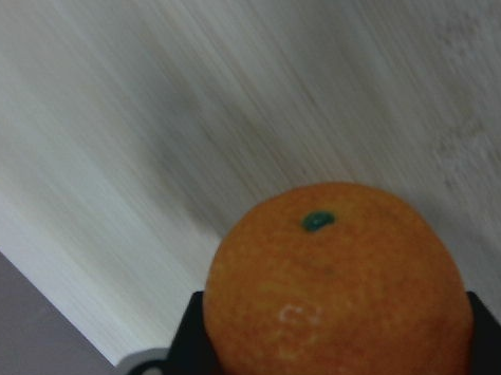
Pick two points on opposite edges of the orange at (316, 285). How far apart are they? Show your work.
True size ≈ 6.8 cm
Opposite edges: (205, 285), (462, 285)
Size in pixels = 462 - 205 = 257 px
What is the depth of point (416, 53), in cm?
15.7
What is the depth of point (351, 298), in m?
0.110
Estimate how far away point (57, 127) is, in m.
0.173
